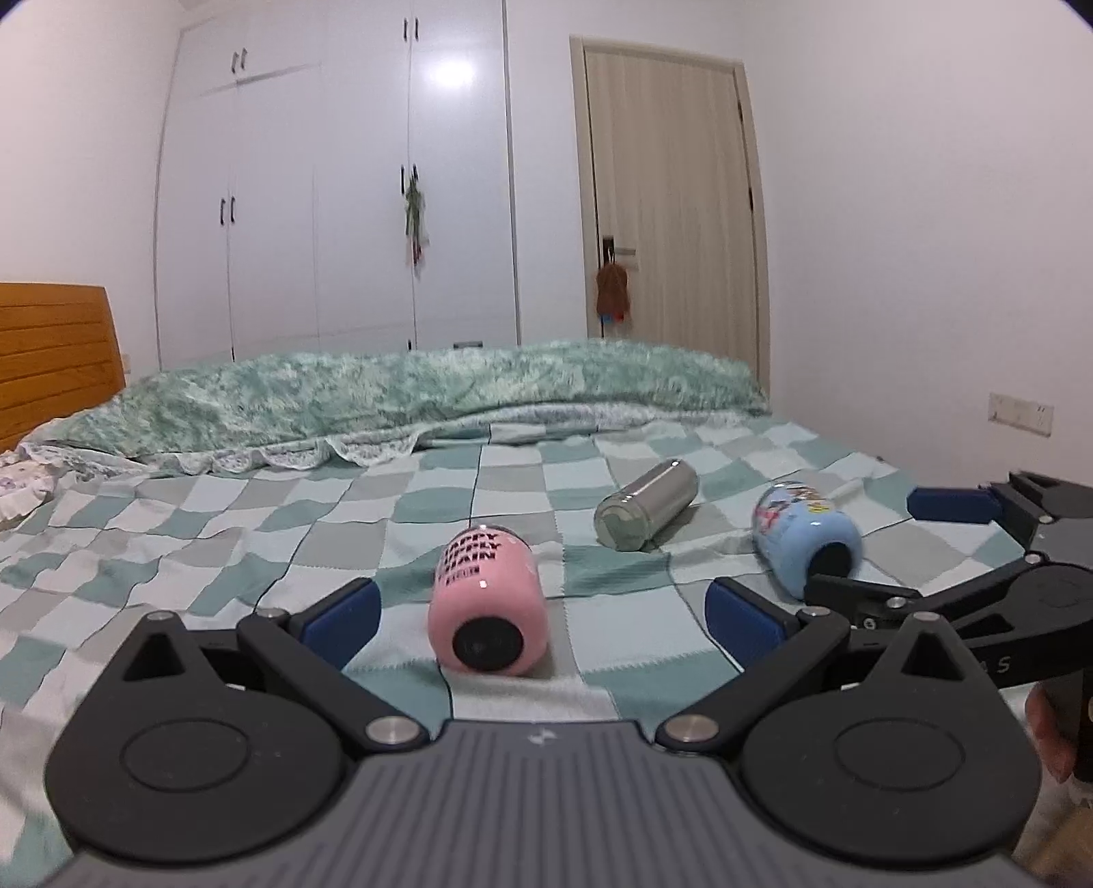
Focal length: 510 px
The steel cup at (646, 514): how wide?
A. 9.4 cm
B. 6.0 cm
B.
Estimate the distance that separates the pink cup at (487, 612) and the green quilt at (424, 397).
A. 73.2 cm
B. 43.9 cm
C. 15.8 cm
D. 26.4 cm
A.
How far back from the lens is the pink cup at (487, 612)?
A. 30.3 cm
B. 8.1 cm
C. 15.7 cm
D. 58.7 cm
A.
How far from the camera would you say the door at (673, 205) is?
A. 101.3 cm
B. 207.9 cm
B.
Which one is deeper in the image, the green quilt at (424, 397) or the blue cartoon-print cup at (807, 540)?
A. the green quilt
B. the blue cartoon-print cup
A.
